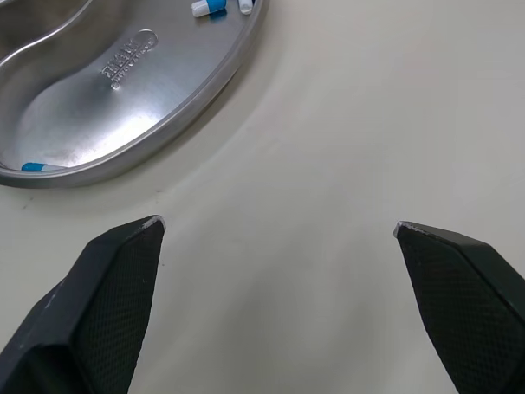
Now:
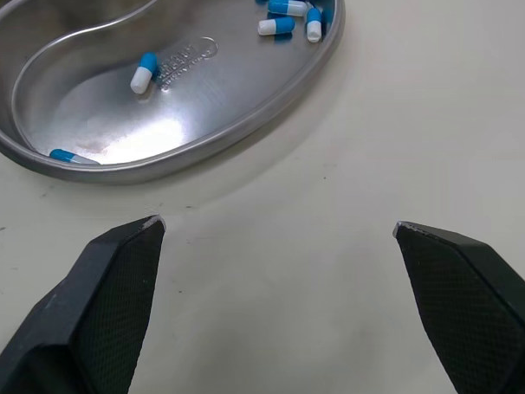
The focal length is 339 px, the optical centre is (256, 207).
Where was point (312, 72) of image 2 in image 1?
[246, 44]
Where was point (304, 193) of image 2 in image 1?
[260, 158]
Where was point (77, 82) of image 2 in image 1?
[32, 97]
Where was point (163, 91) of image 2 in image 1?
[114, 89]
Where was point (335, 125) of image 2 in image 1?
[280, 89]
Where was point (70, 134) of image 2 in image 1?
[37, 147]
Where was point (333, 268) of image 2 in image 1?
[295, 219]
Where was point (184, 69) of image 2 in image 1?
[130, 64]
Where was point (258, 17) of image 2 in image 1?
[191, 0]
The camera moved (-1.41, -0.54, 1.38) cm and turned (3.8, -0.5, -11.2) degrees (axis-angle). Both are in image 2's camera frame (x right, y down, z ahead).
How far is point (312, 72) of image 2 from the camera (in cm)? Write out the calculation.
Same point in image 1: (246, 44)
Lens distortion: small
Corrected for the turn = (246, 44) rotated by (-3.8, 0.5, 11.2) degrees = (278, 72)
Shift in x = 278 - 312 = -34 px
Pixels from centre = 278 - 256 = 22 px
Depth = (focal length * move right - pixels from centre * move ahead) / shift = (339 * (-1.41) - 22 * 1.38) / (-34) = (-477.99 - 30.36) / (-34) = -508.35 / (-34) = 15.0 cm
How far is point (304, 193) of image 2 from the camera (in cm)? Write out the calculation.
Same point in image 1: (260, 158)
Lens distortion: small
Corrected for the turn = (260, 158) rotated by (-3.8, 0.5, 11.2) degrees = (270, 183)
Shift in x = 270 - 304 = -34 px
Pixels from centre = 270 - 256 = 14 px
Depth = (focal length * move right - pixels from centre * move ahead) / shift = (339 * (-1.41) - 14 * 1.38) / (-34) = (-477.99 - 19.32) / (-34) = -497.31 / (-34) = 14.6 cm
